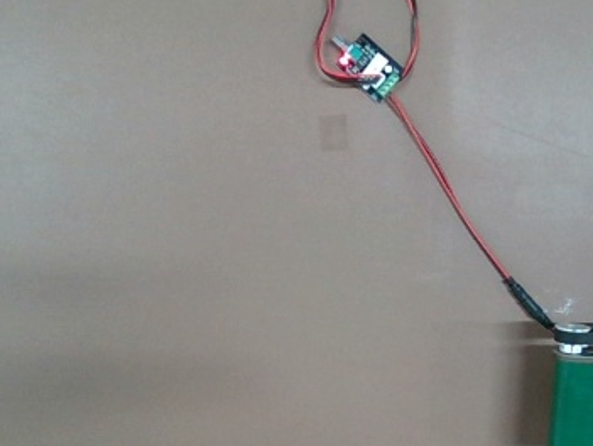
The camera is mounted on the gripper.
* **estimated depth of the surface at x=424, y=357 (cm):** 58.3
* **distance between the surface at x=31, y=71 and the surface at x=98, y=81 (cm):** 5.7
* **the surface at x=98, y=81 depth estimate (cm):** 57.7
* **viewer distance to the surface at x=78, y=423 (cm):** 59.6
